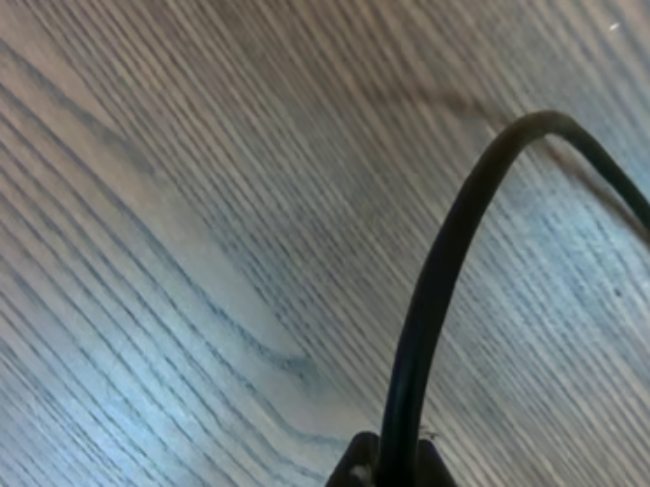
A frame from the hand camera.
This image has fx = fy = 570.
(1) Pixel (x=123, y=410) vs pixel (x=617, y=379), which is nearer the lens?
[A] pixel (x=123, y=410)
[B] pixel (x=617, y=379)
Solution: B
(2) Is distance camera to pixel (x=346, y=214) smaller than 10 cm?
[A] Yes
[B] No
Solution: B
(3) How far is pixel (x=162, y=16) from me, looking through this camera?
[A] 8.4 cm
[B] 18.4 cm
Solution: B
